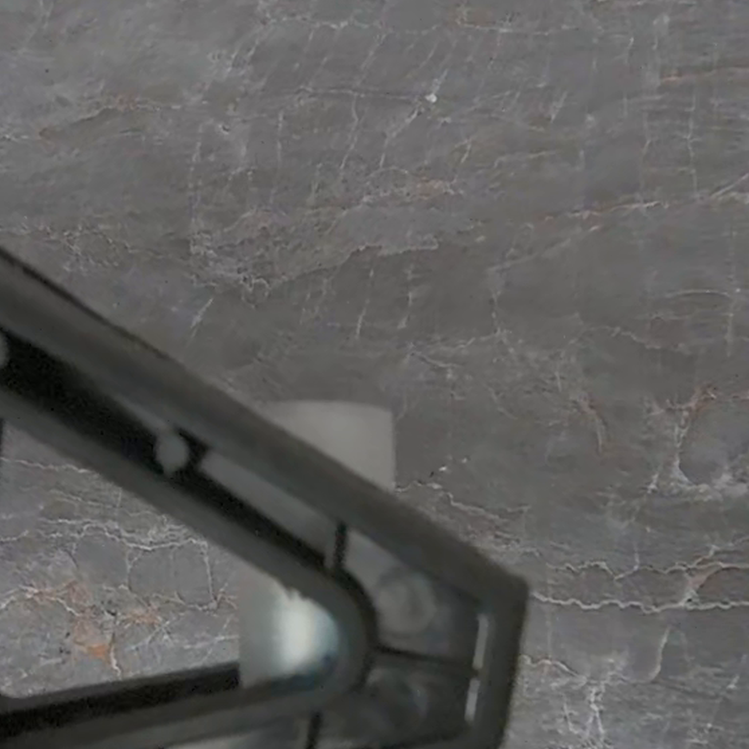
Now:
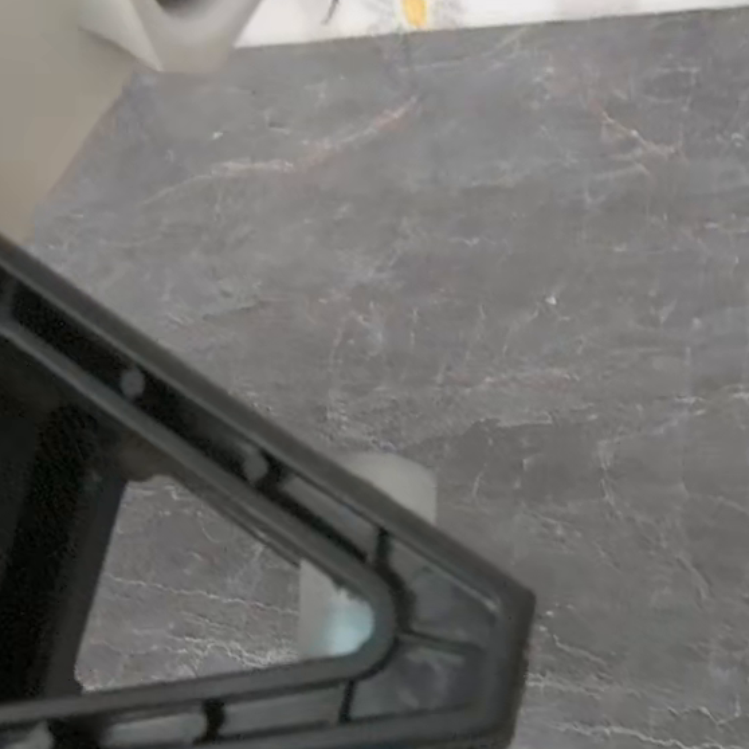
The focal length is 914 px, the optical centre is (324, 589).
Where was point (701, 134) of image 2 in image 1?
out of view
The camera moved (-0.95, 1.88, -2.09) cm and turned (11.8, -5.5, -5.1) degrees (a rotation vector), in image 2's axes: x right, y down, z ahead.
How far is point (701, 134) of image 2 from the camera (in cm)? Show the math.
Match in image 1: out of view, so can't triangulate
Depth ≈ 38.9 cm
